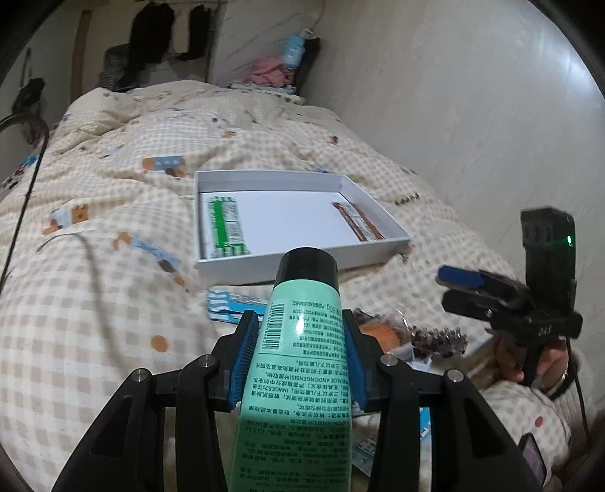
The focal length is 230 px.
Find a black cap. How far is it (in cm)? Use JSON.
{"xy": [301, 263], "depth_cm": 11.0}
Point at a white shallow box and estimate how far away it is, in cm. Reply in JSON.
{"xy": [286, 209], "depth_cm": 34.3}
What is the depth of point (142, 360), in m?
0.09
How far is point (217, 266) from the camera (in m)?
0.20
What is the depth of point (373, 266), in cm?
28.1
